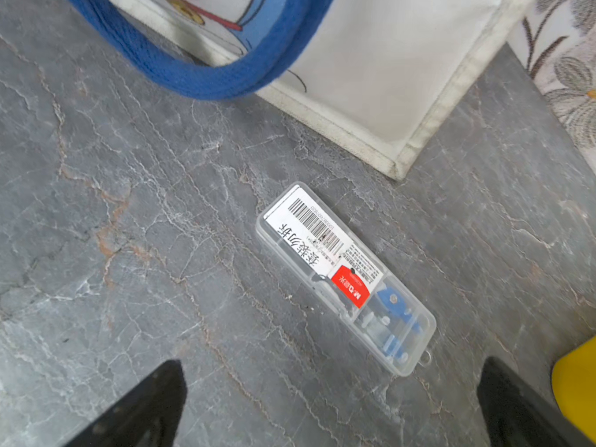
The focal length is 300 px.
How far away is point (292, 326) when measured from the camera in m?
0.180

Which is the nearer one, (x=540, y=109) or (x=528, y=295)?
(x=528, y=295)

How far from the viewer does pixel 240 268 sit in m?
0.183

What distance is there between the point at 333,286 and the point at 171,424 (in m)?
0.099

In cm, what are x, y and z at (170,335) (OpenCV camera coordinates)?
(-6.6, 5.5, 16.7)

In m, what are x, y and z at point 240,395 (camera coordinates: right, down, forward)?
(-0.029, 0.085, 0.166)

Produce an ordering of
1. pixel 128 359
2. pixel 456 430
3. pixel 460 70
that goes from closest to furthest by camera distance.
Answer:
pixel 460 70 → pixel 128 359 → pixel 456 430

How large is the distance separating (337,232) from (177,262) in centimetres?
9.4

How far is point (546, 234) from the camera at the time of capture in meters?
0.240

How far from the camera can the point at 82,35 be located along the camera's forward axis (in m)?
0.203

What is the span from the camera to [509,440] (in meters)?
0.078

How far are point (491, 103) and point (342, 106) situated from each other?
0.185m

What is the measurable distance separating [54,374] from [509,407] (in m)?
0.188

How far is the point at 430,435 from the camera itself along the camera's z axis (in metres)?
0.178

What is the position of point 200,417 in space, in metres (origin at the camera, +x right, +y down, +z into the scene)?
(-0.048, 0.091, 0.160)

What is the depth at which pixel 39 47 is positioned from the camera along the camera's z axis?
0.196m

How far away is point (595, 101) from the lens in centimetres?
27.3

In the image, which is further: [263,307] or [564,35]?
[564,35]

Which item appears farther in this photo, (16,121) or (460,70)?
(16,121)

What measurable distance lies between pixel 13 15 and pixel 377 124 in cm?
23.6

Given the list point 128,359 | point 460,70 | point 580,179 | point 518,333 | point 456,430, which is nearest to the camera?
point 460,70

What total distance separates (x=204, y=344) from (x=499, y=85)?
338mm

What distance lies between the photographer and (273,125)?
0.214 metres
